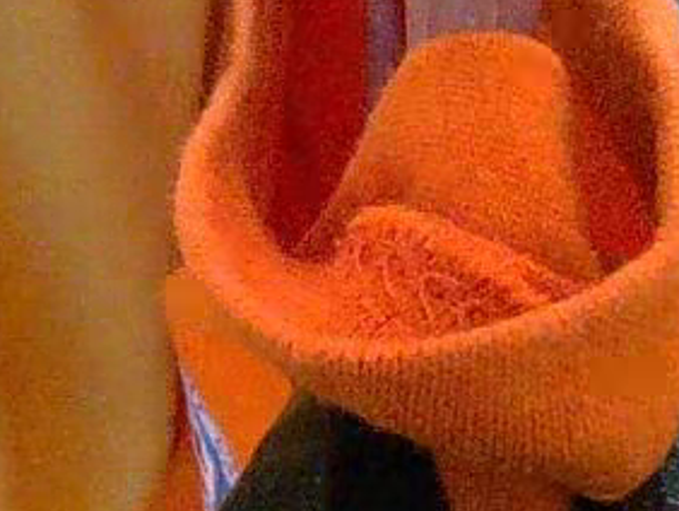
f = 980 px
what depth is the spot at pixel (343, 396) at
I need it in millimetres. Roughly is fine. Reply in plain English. The distance between the camera and the spot at pixel (343, 396) comes out to 61 millimeters.
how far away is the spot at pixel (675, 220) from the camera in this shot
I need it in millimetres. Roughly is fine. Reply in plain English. The distance between the lens and the spot at pixel (675, 220) is 59 millimeters.
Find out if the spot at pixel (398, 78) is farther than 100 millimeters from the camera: Nope
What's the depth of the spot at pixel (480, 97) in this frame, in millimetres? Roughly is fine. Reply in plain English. The spot at pixel (480, 97) lies at roughly 68 millimeters from the camera.
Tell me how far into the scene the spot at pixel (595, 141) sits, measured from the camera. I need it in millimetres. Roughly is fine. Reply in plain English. The camera is separated from the spot at pixel (595, 141) by 70 millimeters.
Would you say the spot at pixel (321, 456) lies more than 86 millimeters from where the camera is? Nope
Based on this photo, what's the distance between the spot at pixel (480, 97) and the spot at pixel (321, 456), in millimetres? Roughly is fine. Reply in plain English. Measured point to point, the spot at pixel (480, 97) and the spot at pixel (321, 456) are 27 millimeters apart.
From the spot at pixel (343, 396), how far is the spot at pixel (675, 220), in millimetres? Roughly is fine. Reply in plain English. The actual distance between the spot at pixel (343, 396) and the spot at pixel (675, 220) is close to 23 millimeters.
